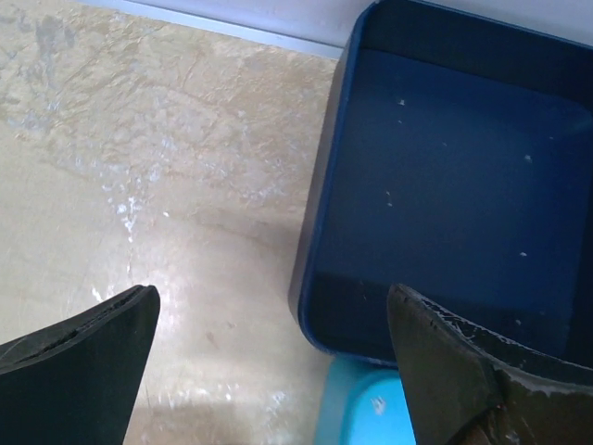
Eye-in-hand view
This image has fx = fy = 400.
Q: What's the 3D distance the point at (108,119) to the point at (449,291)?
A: 0.236 metres.
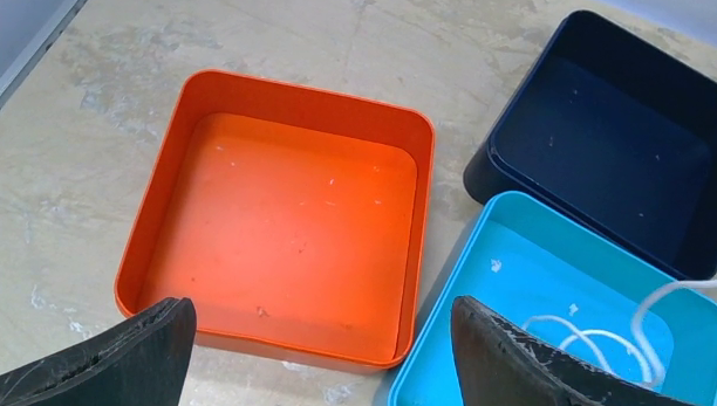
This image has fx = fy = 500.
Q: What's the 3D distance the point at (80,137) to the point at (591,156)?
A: 0.424 metres.
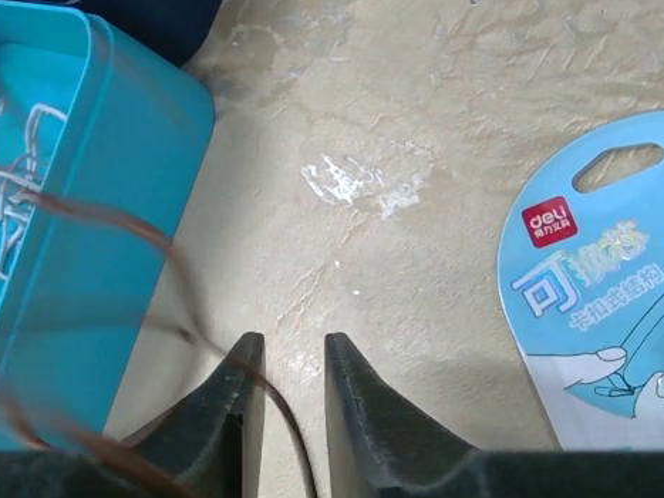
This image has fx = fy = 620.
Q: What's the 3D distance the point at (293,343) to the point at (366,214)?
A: 0.049 metres.
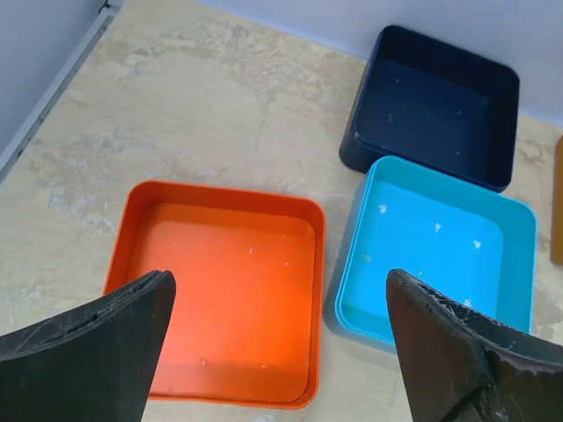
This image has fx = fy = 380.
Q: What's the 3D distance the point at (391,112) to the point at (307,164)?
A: 0.139 metres.
